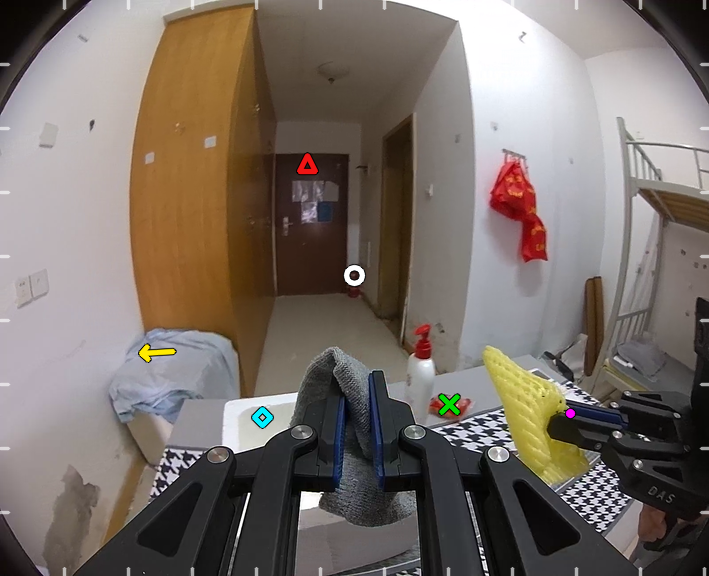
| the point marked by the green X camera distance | 48.9 cm. |
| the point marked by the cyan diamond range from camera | 28.0 cm. |
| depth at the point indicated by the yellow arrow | 104.5 cm. |
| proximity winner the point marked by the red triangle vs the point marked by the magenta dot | The point marked by the magenta dot. |
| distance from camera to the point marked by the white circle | 387.0 cm. |
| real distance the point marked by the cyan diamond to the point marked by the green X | 36.2 cm. |
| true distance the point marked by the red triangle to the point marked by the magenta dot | 395.3 cm. |
